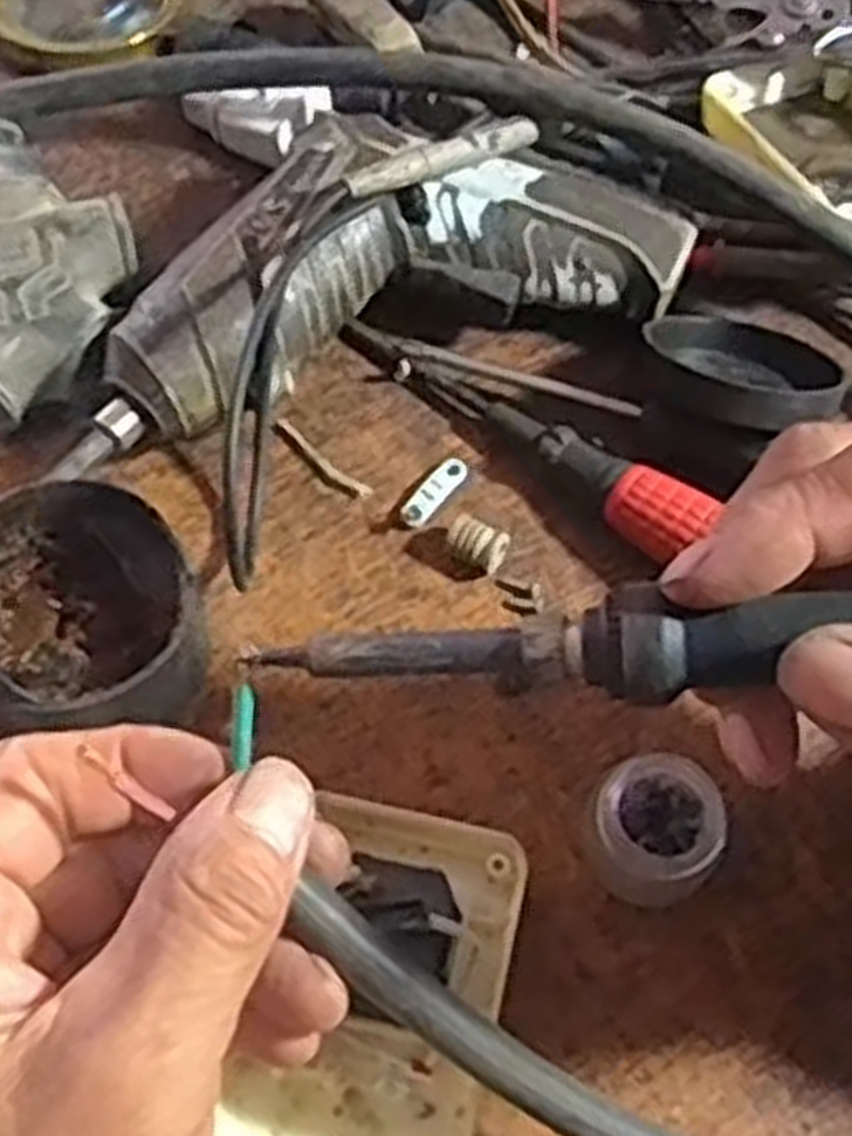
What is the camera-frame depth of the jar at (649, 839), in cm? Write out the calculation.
Edge pixels: (657, 752), (657, 908)
Real size across the line of sight ≈ 3.9 cm
Apparent size = 908 - 752 = 156 px
Focal length ≈ 1290 px
Distance = focal length × real size / apparent size = 1290 × 3.9 / 156 = 32.2 cm
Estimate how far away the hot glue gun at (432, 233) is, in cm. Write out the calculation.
Edge pixels: (98, 412), (697, 241)
Real size across the line of sight ≈ 18.1 cm
Apparent size = √((697 - 98)² + (412 - 241)²) = 623 px
Distance = focal length × real size / apparent size = 1290 × 18.1 / 623 = 37.5 cm
